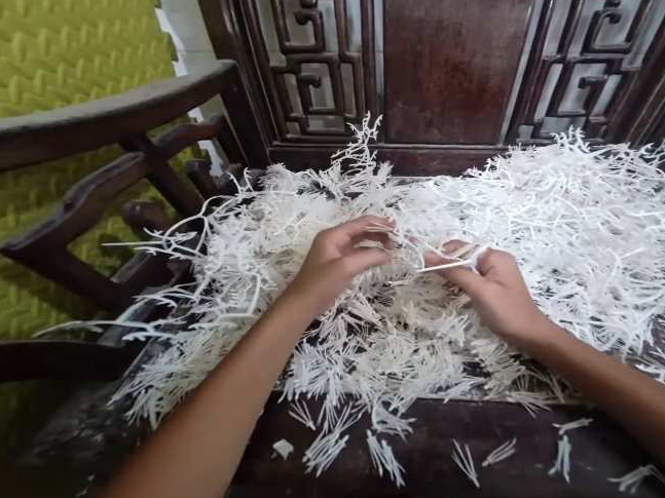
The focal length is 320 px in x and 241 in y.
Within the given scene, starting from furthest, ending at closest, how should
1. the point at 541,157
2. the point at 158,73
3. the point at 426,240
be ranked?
the point at 158,73 > the point at 541,157 > the point at 426,240

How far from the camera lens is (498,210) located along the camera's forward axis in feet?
1.259

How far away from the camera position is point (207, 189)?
1.404 ft

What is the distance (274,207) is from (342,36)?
0.300 m

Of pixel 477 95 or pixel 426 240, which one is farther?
pixel 477 95

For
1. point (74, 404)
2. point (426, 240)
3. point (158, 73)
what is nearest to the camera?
point (426, 240)

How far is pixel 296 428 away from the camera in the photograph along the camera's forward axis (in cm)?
27.2

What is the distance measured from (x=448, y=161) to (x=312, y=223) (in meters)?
0.285

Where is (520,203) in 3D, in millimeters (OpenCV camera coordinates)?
(244, -79, 380)

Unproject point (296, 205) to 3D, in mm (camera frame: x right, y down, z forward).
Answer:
(-42, -72, 404)

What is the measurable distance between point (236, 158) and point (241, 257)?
0.255m

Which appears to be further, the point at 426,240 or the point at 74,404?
the point at 74,404

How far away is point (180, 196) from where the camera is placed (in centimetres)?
38.4

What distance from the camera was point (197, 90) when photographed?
1.245 ft

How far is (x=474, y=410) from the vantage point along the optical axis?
0.256 meters

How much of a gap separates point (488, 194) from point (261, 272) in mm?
314

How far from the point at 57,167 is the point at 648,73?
713mm

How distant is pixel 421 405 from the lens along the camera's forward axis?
0.267 m

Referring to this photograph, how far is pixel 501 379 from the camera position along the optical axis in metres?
0.261

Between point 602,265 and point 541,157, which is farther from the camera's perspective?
point 541,157

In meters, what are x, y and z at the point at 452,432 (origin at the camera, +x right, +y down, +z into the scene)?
(0.092, 0.184, 0.249)

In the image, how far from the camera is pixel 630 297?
278mm

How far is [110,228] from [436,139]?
48.7cm
